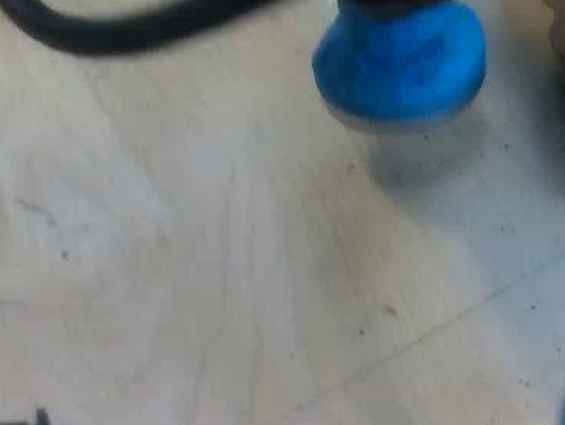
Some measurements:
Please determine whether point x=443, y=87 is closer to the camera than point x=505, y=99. Yes
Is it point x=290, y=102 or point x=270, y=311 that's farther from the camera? point x=290, y=102
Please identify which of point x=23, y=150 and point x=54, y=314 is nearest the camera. point x=54, y=314
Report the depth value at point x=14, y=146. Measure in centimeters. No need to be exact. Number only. 33
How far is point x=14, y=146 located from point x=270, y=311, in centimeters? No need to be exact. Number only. 11
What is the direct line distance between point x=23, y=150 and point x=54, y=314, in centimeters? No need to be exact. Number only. 7
